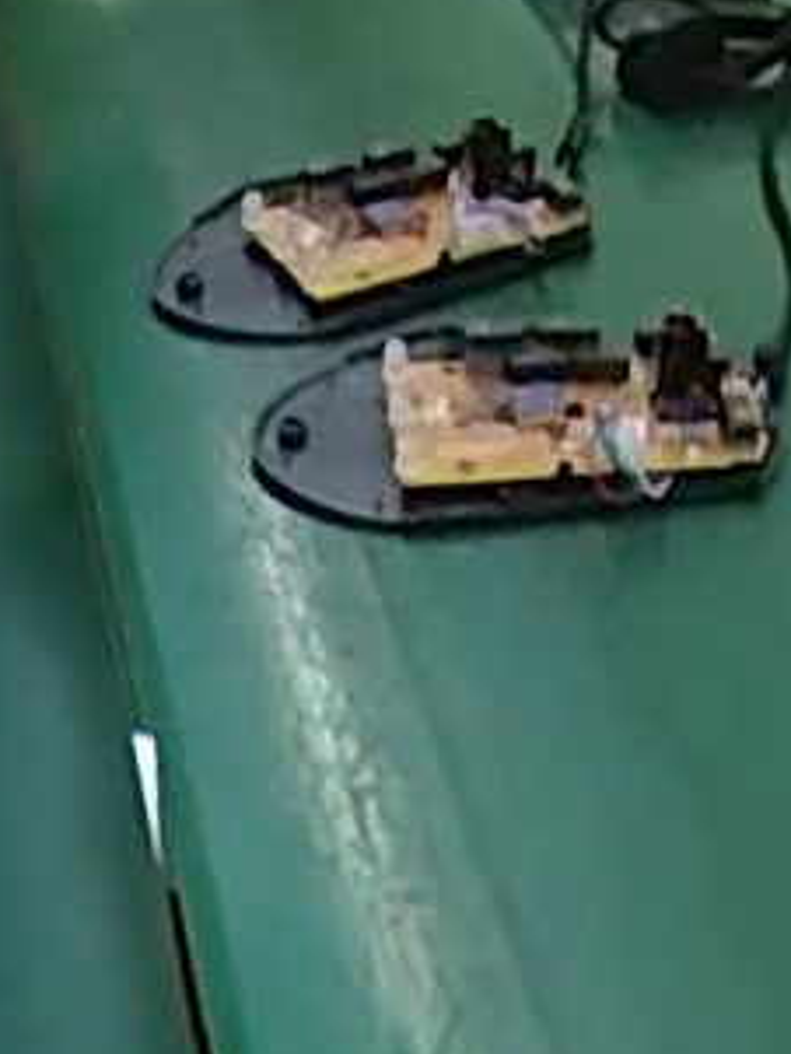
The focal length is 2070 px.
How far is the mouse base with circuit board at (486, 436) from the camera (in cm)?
45.2
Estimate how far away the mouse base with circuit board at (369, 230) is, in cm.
52.3
